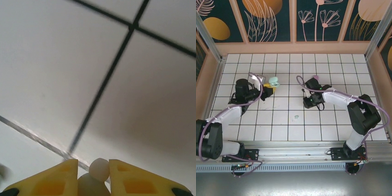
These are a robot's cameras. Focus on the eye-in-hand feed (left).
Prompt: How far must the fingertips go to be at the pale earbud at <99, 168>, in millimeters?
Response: 9

